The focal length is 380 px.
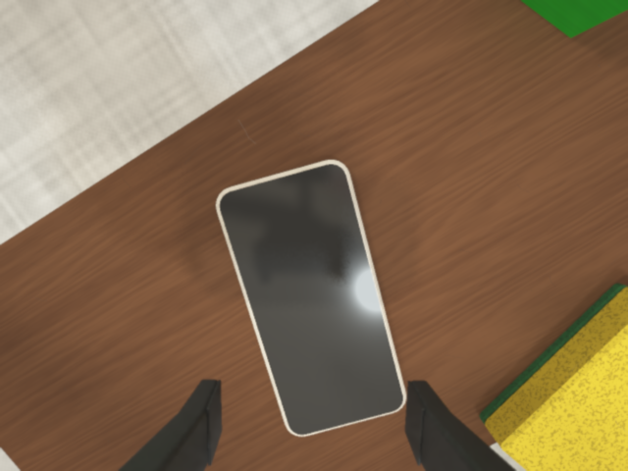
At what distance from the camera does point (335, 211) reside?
0.643 feet

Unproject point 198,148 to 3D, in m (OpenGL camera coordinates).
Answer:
(-0.059, 0.045, -0.197)

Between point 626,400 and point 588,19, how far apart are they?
18.7 centimetres

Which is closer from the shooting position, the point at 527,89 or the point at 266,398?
the point at 527,89

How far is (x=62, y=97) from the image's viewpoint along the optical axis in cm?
19.2

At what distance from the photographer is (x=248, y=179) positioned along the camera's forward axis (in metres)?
0.20

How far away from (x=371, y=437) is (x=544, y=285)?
0.13 meters

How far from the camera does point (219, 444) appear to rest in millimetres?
225

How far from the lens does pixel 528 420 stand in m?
0.20

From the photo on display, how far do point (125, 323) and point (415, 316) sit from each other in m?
0.16

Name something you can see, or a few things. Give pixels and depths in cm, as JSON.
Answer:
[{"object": "sponge", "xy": [571, 396], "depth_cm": 19.4}, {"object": "phone", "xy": [313, 296], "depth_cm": 20.3}]

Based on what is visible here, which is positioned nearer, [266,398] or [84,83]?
[84,83]

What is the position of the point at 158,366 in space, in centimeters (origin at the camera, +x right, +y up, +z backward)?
(-8.8, -7.4, -21.6)

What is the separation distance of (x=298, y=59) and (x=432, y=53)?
67 mm

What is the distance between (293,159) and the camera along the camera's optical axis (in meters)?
0.20

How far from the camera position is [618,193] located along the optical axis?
20.6 cm

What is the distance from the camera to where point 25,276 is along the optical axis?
20.6 centimetres
